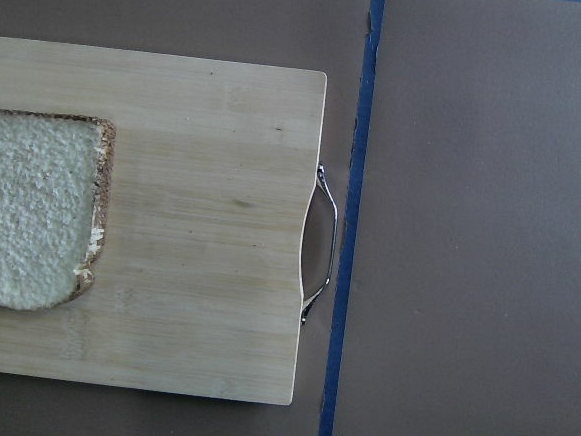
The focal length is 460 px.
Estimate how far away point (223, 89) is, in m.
0.336
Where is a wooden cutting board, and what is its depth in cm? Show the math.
Location: (189, 311)
Edge pixels: (125, 386), (161, 55)
Span in pixels = sqrt((161 - 125)**2 + (386 - 55)**2) = 333 px
True span ~ 24.7 cm
Depth = focal length * true span / span in pixels = 460 * 24.7 / 333 = 34.1 cm
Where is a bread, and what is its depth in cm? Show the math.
Location: (53, 158)
Edge pixels: (54, 305), (55, 114)
Span in pixels = sqrt((55 - 54)**2 + (305 - 114)**2) = 191 px
True span ~ 13.9 cm
Depth = focal length * true span / span in pixels = 460 * 13.9 / 191 = 33.5 cm
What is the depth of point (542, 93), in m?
0.345
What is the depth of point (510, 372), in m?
0.353
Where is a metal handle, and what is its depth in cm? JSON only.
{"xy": [322, 185], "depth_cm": 34.7}
